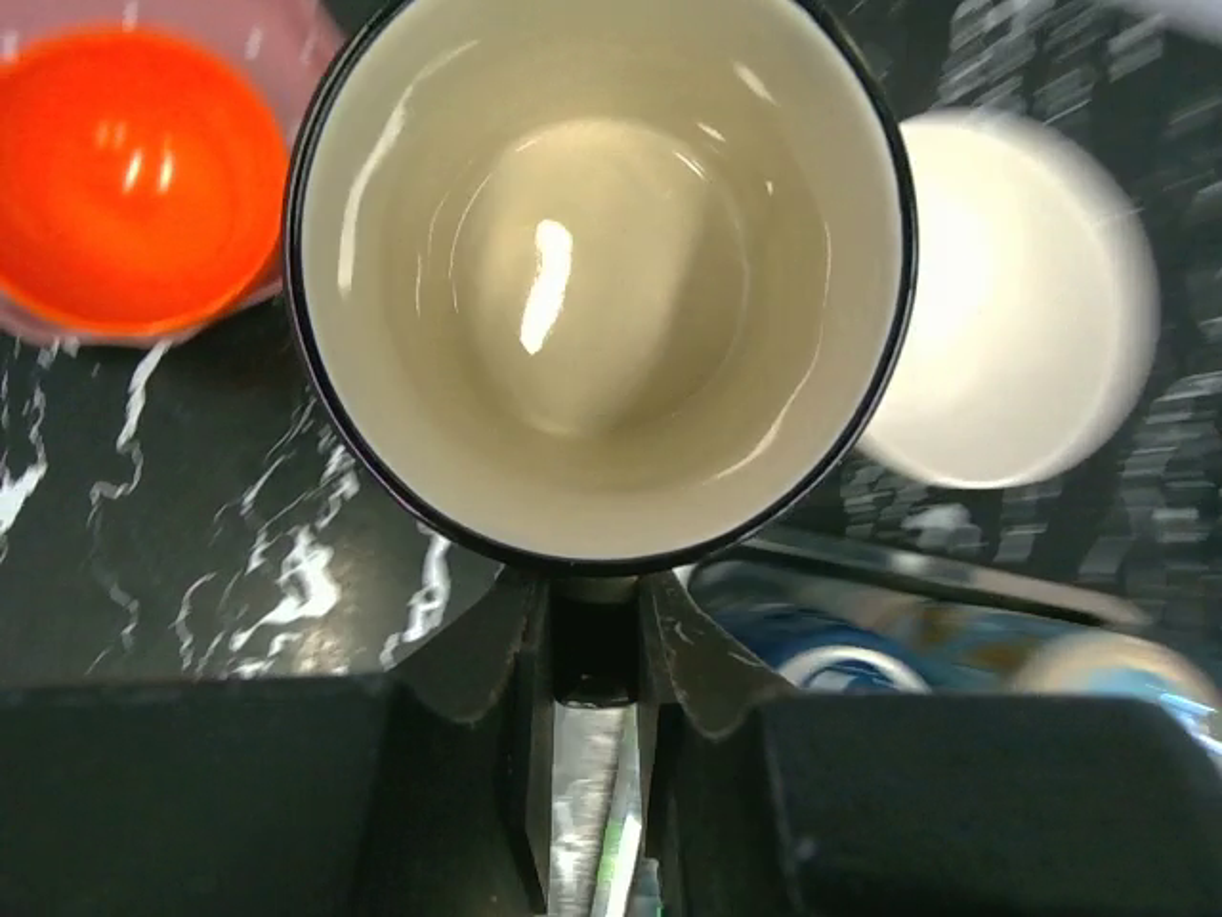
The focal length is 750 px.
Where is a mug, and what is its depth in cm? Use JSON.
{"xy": [596, 268], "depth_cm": 12.6}
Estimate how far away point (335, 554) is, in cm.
32.9
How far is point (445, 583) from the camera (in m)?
0.335
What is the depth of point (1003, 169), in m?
0.320
